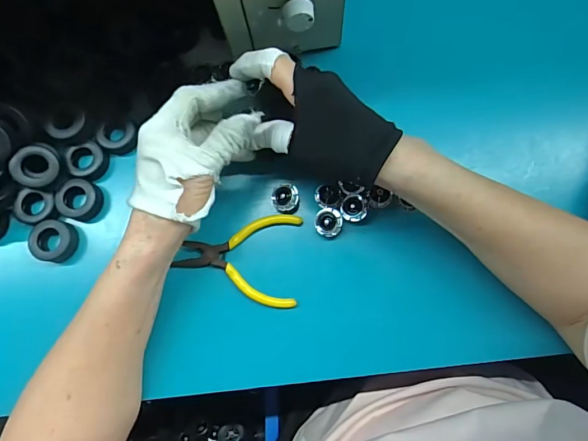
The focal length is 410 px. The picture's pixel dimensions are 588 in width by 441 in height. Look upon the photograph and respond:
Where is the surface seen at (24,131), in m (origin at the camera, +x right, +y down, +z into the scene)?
(-0.232, -0.077, 0.366)

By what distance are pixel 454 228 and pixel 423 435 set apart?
0.166 meters

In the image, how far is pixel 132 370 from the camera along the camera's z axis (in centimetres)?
32.9

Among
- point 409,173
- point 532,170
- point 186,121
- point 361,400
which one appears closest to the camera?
point 409,173

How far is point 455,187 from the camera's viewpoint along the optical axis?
0.279 metres

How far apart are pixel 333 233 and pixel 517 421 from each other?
197 millimetres

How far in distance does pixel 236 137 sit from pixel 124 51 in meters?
0.172

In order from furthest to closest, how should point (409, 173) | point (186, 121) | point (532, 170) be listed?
1. point (532, 170)
2. point (186, 121)
3. point (409, 173)

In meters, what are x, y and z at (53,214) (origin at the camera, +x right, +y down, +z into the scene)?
(-0.216, -0.006, 0.379)

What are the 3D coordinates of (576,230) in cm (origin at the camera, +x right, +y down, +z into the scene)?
(19.6, 0.7, 27.1)

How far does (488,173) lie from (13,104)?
43.2cm

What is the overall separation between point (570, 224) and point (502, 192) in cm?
5.0

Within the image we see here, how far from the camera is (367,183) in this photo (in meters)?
0.289

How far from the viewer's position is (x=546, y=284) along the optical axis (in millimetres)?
297

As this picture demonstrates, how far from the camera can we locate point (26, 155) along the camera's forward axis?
1.197 feet

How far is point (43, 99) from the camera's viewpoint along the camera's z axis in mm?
373

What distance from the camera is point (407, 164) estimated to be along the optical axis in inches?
11.06

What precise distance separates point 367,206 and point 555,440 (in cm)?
21.4

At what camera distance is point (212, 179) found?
1.020 ft

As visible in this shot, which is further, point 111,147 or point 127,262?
point 111,147

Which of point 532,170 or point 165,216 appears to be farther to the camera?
point 532,170

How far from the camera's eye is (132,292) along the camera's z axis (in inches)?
11.95

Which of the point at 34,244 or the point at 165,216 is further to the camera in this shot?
the point at 34,244
